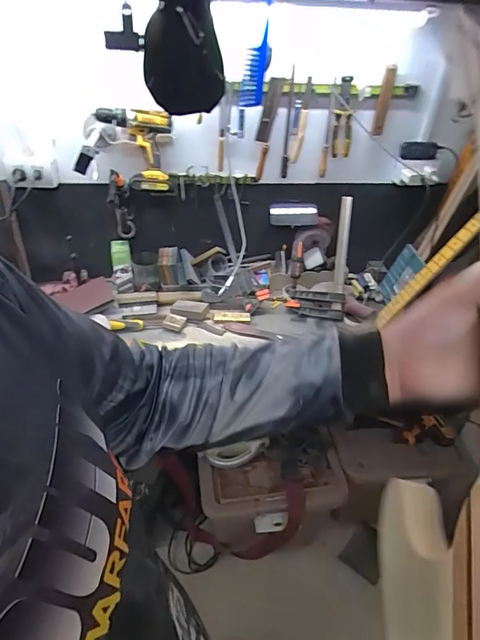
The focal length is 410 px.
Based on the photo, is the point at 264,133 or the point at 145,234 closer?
the point at 264,133

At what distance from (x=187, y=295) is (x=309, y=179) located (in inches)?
20.80

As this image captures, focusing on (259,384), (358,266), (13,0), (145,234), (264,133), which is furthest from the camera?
(358,266)

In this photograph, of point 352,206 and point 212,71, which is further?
point 352,206

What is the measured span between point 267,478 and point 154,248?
31.59 inches

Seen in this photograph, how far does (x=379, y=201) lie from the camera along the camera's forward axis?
1338 millimetres

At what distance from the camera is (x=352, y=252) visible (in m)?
1.449

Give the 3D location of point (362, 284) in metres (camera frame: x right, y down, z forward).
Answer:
(0.410, -0.119, 1.375)

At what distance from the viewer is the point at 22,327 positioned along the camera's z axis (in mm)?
243

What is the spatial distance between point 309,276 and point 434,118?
1.936ft

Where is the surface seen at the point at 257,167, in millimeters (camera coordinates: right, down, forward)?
(53, -461, 1237)

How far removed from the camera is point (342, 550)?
1.430 meters

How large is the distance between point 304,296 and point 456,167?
2.009 ft

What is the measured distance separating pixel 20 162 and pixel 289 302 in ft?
2.767

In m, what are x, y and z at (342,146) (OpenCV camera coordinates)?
(0.303, -0.511, 1.208)

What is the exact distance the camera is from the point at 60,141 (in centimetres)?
108.4

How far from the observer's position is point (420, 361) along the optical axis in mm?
363

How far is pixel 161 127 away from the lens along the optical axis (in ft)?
3.435

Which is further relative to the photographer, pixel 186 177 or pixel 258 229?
pixel 258 229

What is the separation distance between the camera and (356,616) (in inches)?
50.30

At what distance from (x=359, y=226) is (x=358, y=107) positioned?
0.373 metres

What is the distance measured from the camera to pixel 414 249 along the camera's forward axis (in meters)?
1.290

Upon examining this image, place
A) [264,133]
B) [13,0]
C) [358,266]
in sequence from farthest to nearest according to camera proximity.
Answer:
[358,266]
[264,133]
[13,0]
